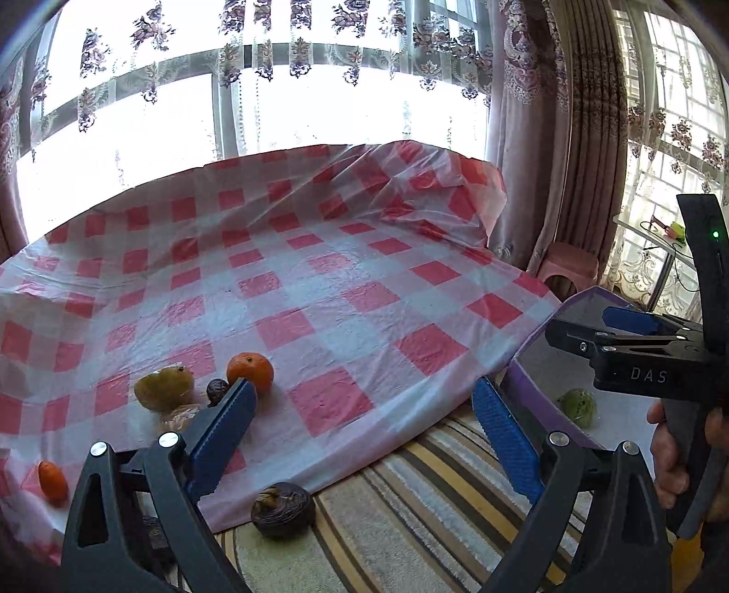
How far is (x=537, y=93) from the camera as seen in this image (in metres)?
0.710

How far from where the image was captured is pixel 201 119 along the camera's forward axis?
0.576m

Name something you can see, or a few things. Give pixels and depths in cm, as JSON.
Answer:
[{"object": "striped rug", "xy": [410, 528], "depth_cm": 11.9}]

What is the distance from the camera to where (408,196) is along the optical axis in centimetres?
53.8

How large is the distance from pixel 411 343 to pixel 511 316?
0.452ft

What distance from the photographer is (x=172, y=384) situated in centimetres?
18.1

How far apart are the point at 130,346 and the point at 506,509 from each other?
0.424m

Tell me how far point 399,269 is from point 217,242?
37.8cm

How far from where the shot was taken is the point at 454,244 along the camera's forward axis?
19.34 inches

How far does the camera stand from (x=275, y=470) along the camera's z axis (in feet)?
0.555

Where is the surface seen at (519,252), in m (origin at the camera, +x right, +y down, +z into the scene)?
(0.691, -0.200, 1.122)

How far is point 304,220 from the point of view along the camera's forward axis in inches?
23.96

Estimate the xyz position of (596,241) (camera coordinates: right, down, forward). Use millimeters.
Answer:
(1276, -311, 1155)

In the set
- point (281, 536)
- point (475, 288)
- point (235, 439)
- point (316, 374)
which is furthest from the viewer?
point (475, 288)

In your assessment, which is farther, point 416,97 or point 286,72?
point 416,97

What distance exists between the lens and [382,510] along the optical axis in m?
0.134

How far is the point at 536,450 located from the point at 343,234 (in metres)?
0.515

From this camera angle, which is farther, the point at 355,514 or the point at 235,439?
the point at 355,514
